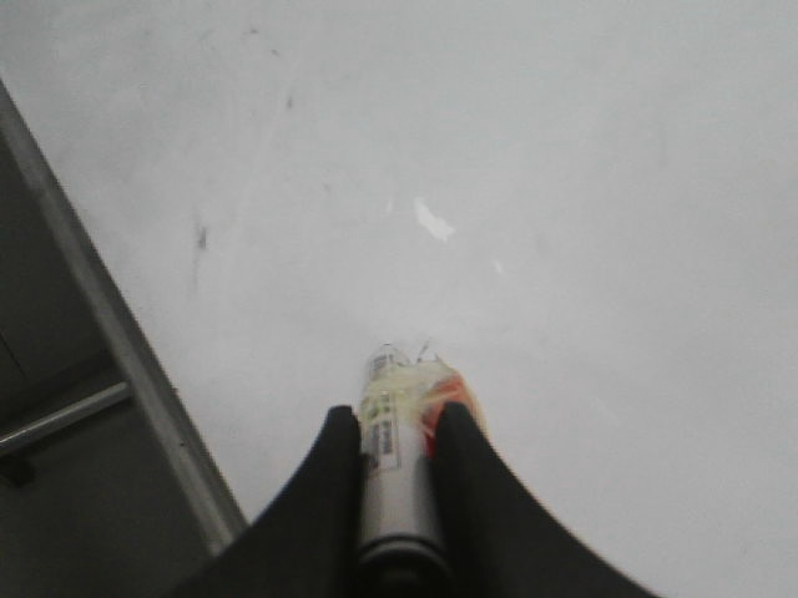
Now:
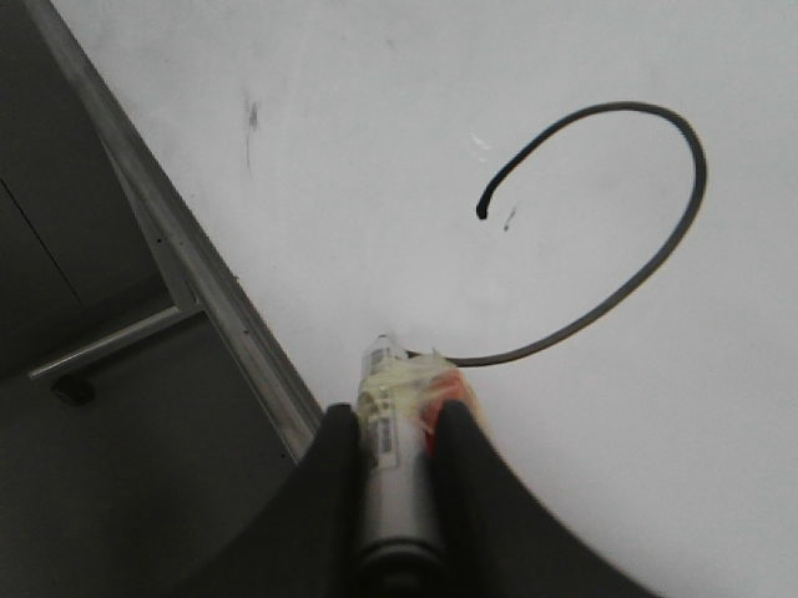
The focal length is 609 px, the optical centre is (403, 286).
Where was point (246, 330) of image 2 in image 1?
[181, 442]
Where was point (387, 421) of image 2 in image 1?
moved
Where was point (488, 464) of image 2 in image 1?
on the gripper
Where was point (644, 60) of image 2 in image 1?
[528, 230]
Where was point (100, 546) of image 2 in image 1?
out of view
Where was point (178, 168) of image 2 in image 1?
[129, 281]
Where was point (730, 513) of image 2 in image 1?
out of view
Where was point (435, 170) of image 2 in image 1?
[360, 304]
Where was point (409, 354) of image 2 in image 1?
hidden
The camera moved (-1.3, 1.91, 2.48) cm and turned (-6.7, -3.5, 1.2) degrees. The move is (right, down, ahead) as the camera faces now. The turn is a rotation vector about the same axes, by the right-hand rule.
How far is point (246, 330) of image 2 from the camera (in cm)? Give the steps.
Match in image 1: (181, 442)
Lens distortion: small
Without the rotation = (181, 442) rotated by (6.7, 3.5, -1.2) degrees = (229, 370)
Disparity in y = 370 - 330 = 40 px
Pixels from centre = 370 - 286 = 84 px
Depth = (focal length × move down - pixels from centre × move ahead) / disparity = (609 × 1.91 - 84 × 2.48) / 40 = (1163.19 - 208.32) / 40 = 954.87 / 40 = 23.9 cm
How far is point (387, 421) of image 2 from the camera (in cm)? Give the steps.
Match in image 1: it moved, so can't triangulate
Estimated depth ≈ 10.8 cm
